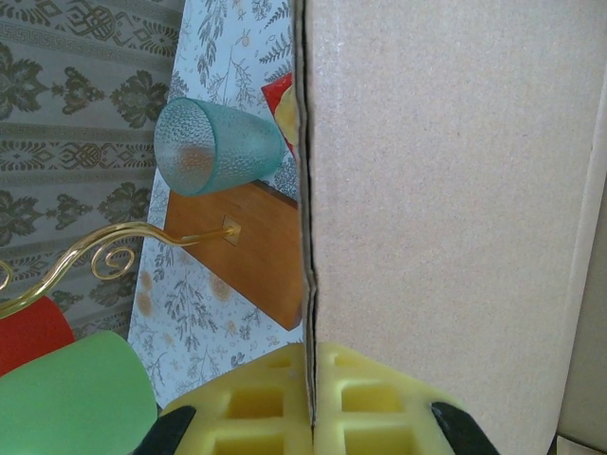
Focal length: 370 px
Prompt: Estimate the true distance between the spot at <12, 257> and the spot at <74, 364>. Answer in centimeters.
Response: 27.4

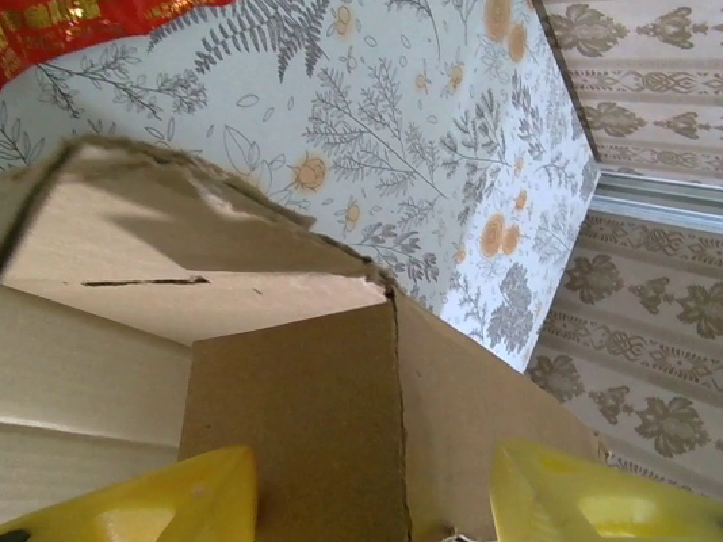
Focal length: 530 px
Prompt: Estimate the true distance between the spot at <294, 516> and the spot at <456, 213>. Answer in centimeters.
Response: 34.8

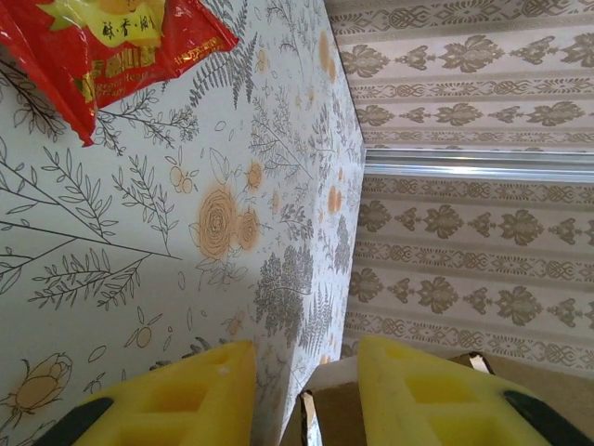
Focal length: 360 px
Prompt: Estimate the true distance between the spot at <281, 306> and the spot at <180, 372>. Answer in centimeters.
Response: 26.6

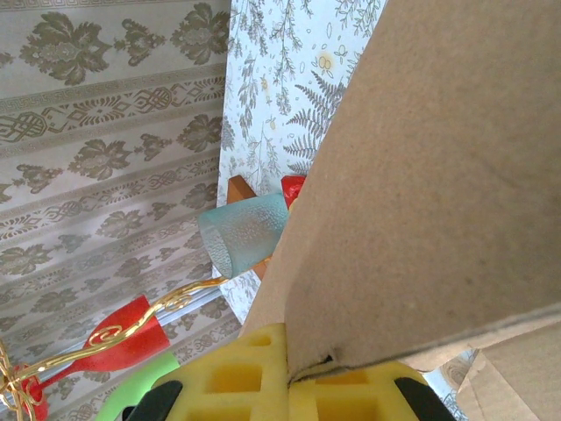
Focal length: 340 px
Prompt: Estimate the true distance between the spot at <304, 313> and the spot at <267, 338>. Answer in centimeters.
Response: 1.1

